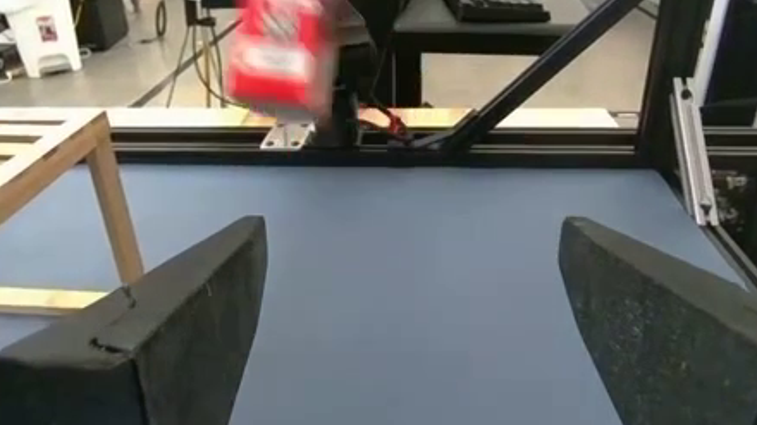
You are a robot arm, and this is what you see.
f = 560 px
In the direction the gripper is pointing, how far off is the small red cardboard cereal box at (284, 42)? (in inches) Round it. 8 in
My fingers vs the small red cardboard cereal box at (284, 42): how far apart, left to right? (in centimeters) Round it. 5 cm to the left
